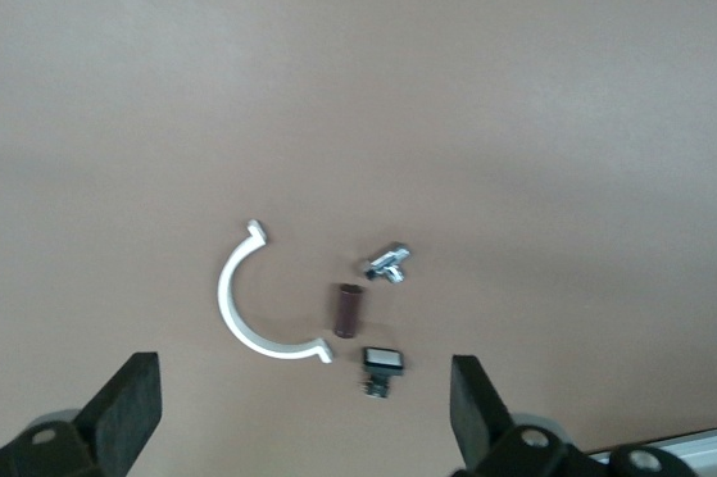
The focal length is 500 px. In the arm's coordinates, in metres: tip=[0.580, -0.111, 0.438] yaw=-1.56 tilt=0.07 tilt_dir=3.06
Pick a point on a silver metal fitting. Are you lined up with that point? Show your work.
Silver metal fitting: pixel (386, 263)
Spot straight below the gripper: (330, 190)
Offset right in the picture ≈ 0.067 m
Offset up in the picture ≈ -0.089 m
Picture right, in the arm's axes = (cos(yaw), sin(yaw)) = (cos(-1.56), sin(-1.56)) = (0.011, -1.000)
Picture up, in the arm's axes = (-sin(yaw), cos(yaw)) = (1.000, 0.011)
Move = offset right * picture right + offset up * picture up = 0.067 * (0.011, -1.000) + (-0.089) * (1.000, 0.011) = (-0.088, -0.068) m
New position = tip + move = (0.580, -0.111) + (-0.088, -0.068) = (0.492, -0.179) m
Length of the move = sqrt((-0.088)^2 + (-0.068)^2) = 0.111 m
Lined up (within 0.02 m)? 0.111 >= 0.02, so no
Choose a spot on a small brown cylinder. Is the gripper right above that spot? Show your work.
Small brown cylinder: pixel (345, 310)
Spot straight below the gripper: (330, 190)
Offset right in the picture ≈ 0.016 m
Offset up in the picture ≈ -0.146 m
Picture right, in the arm's axes = (cos(yaw), sin(yaw)) = (cos(-1.56), sin(-1.56)) = (0.011, -1.000)
Picture up, in the arm's axes = (-sin(yaw), cos(yaw)) = (1.000, 0.011)
Move = offset right * picture right + offset up * picture up = 0.016 * (0.011, -1.000) + (-0.146) * (1.000, 0.011) = (-0.146, -0.018) m
New position = tip + move = (0.580, -0.111) + (-0.146, -0.018) = (0.434, -0.129) m
Length of the move = sqrt((-0.146)^2 + (-0.018)^2) = 0.147 m
Lined up (within 0.02 m)? 0.147 >= 0.02, so no
